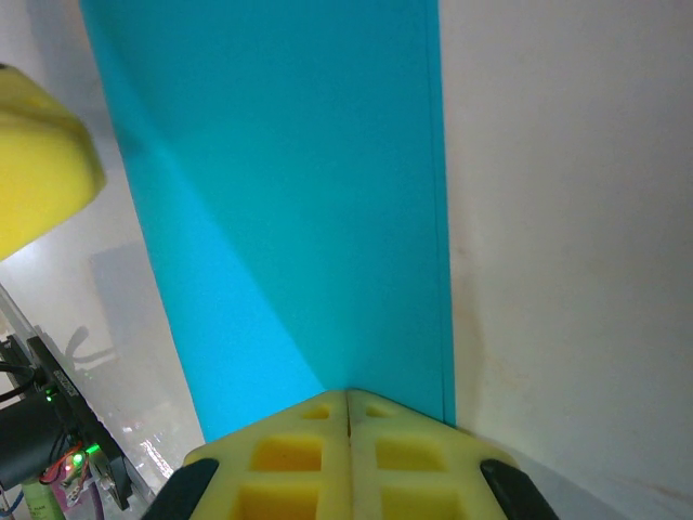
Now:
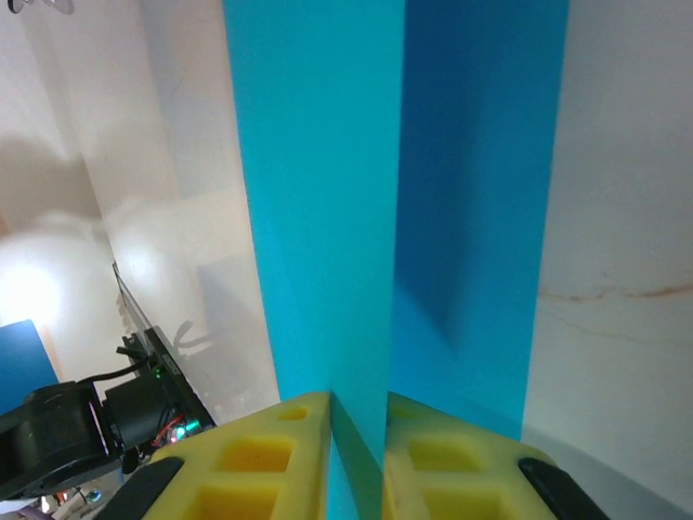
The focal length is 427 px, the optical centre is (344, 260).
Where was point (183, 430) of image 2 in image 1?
[82, 458]
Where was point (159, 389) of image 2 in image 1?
[51, 414]
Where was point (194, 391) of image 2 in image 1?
[95, 414]
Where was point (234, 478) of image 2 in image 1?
on the gripper
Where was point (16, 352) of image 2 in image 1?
out of view
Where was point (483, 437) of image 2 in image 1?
on the gripper
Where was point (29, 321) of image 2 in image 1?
out of view
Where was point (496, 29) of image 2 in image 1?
out of view
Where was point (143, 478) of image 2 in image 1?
on the gripper
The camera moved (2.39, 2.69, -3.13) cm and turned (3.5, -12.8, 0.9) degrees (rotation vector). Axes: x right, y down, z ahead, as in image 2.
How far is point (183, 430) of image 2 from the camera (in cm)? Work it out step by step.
In image 1: (82, 458)
Lens distortion: small
Corrected for the turn = (82, 458) rotated by (-3.5, 12.8, -0.9) degrees = (197, 472)
Parallax in y = 472 - 430 = 42 px
Pixels from centre = 472 - 260 = 212 px
Depth = (focal length × move down - pixels from centre × move ahead) / parallax = (427 × 2.69 - 212 × (-3.13)) / 42 = (1148.63 - (-663.56)) / 42 = 1812.19 / 42 = 43.1 cm
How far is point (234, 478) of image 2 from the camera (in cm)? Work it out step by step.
In image 1: it moves with the camera, so can't triangulate
Estimated depth ≈ 5.9 cm
